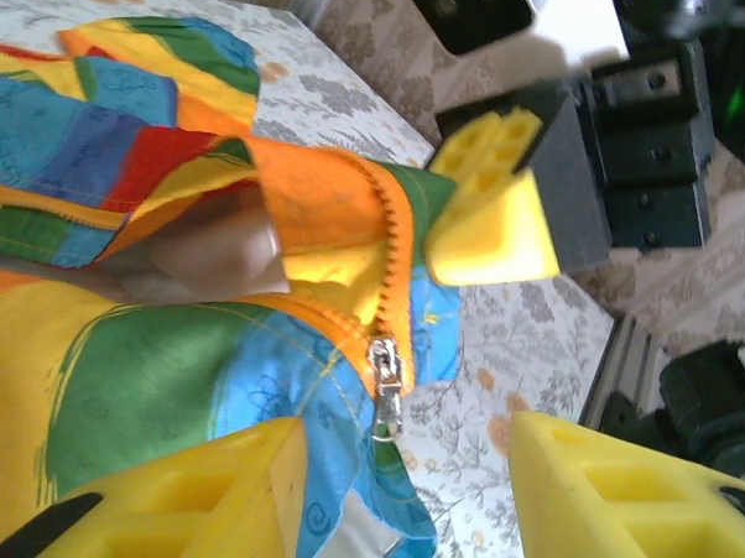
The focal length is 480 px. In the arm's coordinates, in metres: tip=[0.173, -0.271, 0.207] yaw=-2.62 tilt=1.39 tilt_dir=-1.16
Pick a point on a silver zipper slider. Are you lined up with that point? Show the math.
Silver zipper slider: at (386, 379)
Going straight down, the gripper lands at: (335, 507)
Offset right in the image ≈ 0.006 m
Offset up in the image ≈ 0.030 m
Image right, in the arm's axes = (cos(yaw), sin(yaw)) = (cos(-2.62), sin(-2.62)) = (-0.867, -0.498)
Image up, in the arm's axes = (-sin(yaw), cos(yaw)) = (0.498, -0.867)
Move = offset right * image right + offset up * image up = 0.006 * (-0.867, -0.498) + 0.030 * (0.498, -0.867) = (0.010, -0.029) m
Goal = tip + move = (0.173, -0.271) + (0.010, -0.029) = (0.183, -0.300) m
Distance to move = sqrt(0.010^2 + (-0.029)^2) = 0.031 m
Lined up (within 0.02 m)? 0.031 >= 0.02, so no
